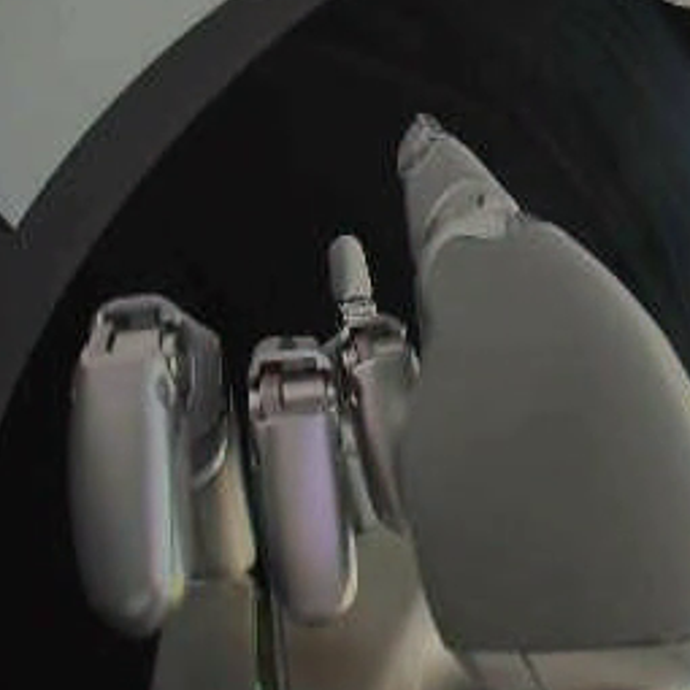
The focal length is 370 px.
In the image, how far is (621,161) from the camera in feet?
2.982

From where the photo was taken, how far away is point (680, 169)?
100.2 cm

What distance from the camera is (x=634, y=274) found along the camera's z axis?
33.44 inches

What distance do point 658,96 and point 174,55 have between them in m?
1.852

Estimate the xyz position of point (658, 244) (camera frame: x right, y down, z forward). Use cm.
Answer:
(104.3, -26.4, 89.7)

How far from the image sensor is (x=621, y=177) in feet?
2.938

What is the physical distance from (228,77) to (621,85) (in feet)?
4.819

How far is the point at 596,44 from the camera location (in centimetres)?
98.8

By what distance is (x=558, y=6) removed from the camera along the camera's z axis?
3.159 ft

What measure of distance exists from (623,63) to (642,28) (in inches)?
19.46

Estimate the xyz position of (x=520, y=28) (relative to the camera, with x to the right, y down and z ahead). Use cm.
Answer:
(51.0, -81.7, 88.7)

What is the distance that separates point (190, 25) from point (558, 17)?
4.537 feet

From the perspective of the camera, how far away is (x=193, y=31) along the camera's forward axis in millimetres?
229

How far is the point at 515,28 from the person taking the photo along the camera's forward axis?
0.880 metres
